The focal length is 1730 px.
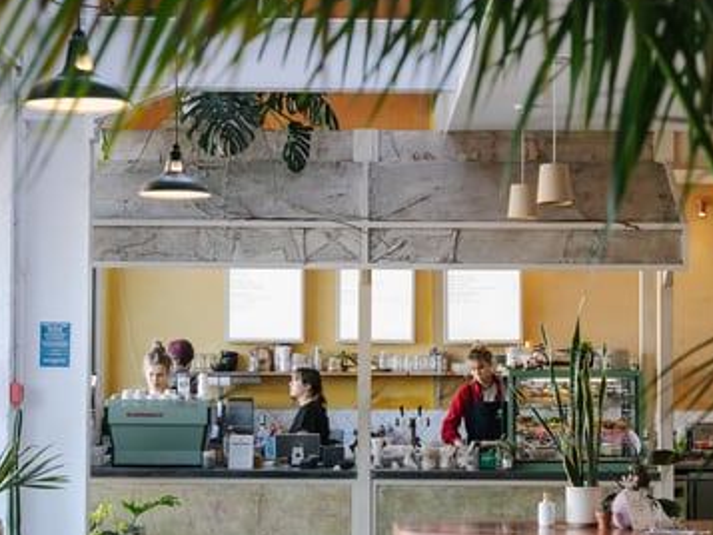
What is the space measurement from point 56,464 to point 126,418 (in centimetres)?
72

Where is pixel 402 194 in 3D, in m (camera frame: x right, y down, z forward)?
(0.30, -0.48, 11.40)

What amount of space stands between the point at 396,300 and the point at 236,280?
1398mm

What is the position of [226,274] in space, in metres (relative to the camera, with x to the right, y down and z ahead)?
(-1.13, 0.06, 15.10)

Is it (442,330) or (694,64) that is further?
(442,330)

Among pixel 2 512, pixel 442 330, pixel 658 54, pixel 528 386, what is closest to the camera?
pixel 658 54

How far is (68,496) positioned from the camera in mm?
10680

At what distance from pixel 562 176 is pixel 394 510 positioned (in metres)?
2.70

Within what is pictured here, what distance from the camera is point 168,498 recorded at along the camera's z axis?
36.4ft

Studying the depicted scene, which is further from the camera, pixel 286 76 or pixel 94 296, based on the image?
pixel 94 296

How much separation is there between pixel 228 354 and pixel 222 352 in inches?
5.8

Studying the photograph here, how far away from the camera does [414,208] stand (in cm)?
1138

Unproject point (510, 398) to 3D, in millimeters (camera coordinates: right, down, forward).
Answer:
(1055, 897, 11858)

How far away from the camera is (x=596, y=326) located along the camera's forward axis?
15.0 meters

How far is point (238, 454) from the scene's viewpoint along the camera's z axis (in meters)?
11.5

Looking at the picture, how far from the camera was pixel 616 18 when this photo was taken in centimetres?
215

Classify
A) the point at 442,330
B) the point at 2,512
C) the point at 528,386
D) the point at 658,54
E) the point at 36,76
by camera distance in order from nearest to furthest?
the point at 36,76 → the point at 658,54 → the point at 2,512 → the point at 528,386 → the point at 442,330

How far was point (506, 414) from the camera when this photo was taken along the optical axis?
1244 centimetres

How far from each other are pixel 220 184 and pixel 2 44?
986 cm

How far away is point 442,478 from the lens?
37.0 ft

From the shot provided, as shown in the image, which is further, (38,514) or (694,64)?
(38,514)

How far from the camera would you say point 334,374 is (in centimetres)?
1489

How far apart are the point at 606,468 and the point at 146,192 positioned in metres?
3.79
